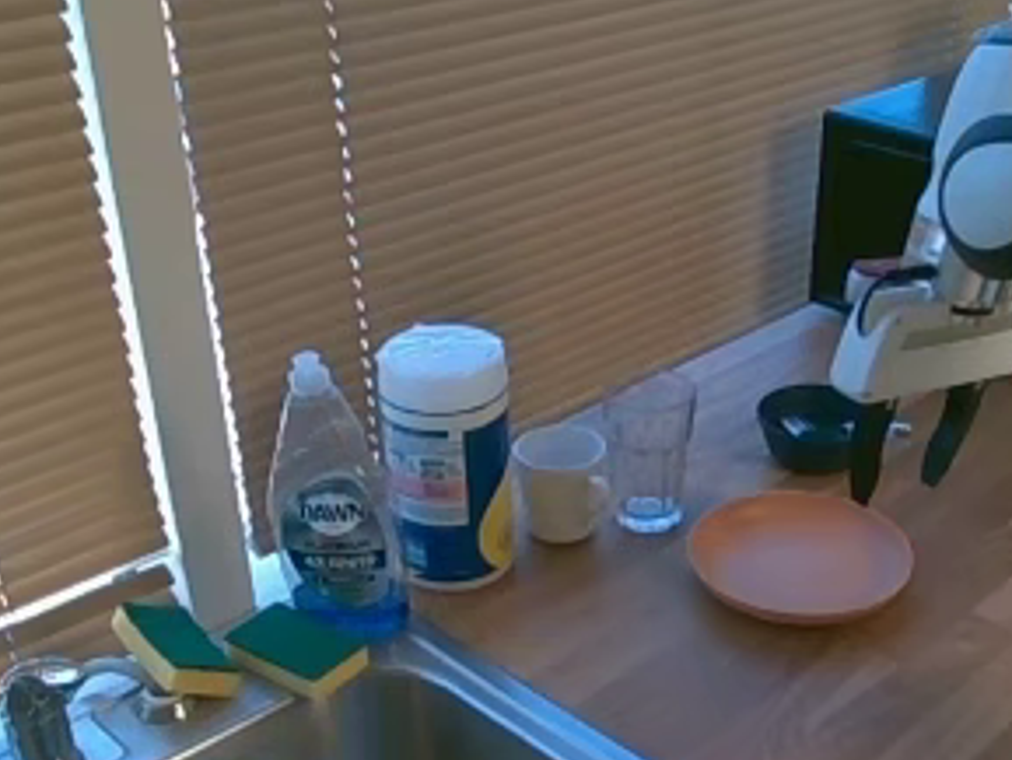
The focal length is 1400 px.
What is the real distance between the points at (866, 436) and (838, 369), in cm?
7.2
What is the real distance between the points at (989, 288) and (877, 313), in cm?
8.4
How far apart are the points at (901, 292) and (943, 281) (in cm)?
3.1
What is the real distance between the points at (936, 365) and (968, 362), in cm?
3.8
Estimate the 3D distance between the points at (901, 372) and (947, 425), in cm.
12.1
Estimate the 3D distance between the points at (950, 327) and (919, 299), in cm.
5.2
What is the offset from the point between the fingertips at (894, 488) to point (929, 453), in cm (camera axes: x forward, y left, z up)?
1.7, -3.2, 2.8
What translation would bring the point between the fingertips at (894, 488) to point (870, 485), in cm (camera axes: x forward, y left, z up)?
-4.3, 2.9, 0.2
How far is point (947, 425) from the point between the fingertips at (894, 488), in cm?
6.5
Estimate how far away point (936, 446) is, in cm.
112.2
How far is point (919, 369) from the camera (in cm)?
102.1
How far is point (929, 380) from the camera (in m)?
1.04
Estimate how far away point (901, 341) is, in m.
1.00
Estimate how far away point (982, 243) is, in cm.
85.5
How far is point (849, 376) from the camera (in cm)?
99.7
